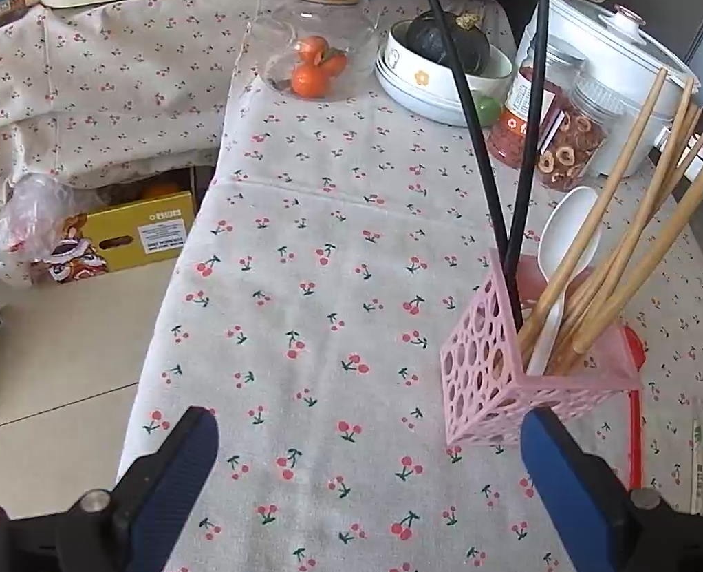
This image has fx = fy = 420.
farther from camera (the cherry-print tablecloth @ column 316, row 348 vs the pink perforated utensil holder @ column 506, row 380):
cherry-print tablecloth
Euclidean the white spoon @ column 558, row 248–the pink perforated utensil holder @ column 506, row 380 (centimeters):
7.5
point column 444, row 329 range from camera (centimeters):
29.3
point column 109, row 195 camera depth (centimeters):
54.7
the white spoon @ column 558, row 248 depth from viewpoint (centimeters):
19.8
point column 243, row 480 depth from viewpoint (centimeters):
21.1
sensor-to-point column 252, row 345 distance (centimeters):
26.2
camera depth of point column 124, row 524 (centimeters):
6.1
